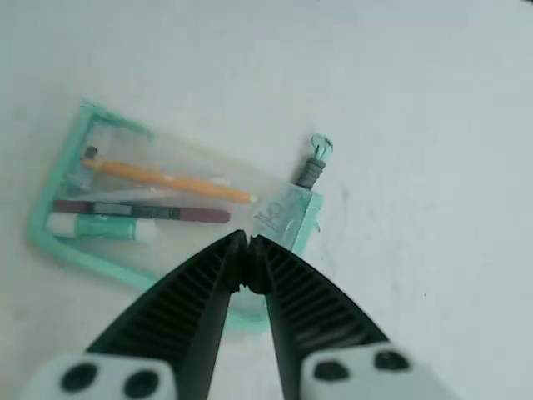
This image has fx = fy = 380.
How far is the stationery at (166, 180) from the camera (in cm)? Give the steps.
Physical size: about 15.0 cm
Opposite edges: (83, 162), (254, 199)
Apparent size = sqrt((254 - 83)^2 + (199 - 162)^2) = 175 px
Distance from the camera = focal length * physical size / apparent size = 380 * 15.0 / 175 = 32.6 cm
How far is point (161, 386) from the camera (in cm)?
7.4
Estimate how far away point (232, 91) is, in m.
0.353
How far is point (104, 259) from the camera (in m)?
0.312
